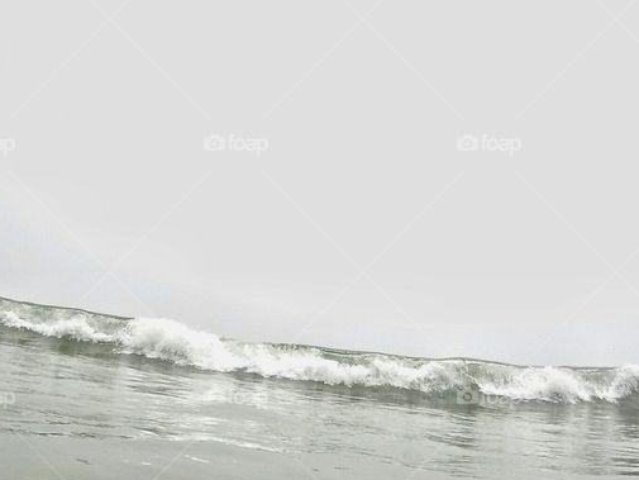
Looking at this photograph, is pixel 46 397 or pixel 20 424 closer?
pixel 20 424

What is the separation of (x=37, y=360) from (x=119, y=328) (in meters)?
4.31

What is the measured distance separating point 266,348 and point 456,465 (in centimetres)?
807

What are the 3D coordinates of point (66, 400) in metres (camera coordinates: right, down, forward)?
(-2.76, 1.77, 7.03)

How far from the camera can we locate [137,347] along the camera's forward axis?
45.3ft

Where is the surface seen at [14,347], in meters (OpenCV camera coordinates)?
(-5.59, 2.01, 11.67)

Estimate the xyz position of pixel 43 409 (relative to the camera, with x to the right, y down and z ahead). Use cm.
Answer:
(-269, 167, 626)

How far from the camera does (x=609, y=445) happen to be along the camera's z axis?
10.6 meters

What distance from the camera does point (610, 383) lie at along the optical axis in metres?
18.9

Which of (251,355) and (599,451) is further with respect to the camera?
(251,355)

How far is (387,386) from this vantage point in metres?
14.6

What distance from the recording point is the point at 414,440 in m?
8.59

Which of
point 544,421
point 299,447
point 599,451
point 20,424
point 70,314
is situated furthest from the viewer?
point 70,314

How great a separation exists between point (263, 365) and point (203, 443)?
27.6ft

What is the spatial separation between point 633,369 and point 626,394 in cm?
107

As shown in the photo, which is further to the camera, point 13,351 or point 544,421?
point 544,421

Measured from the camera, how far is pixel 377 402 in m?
12.4

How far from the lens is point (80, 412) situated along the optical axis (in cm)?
650

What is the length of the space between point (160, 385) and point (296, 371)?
4.83 meters

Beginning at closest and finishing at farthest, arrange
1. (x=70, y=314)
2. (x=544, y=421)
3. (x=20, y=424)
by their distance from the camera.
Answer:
1. (x=20, y=424)
2. (x=544, y=421)
3. (x=70, y=314)

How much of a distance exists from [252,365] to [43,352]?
4394mm

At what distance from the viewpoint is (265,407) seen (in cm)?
942

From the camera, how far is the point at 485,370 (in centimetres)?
1657
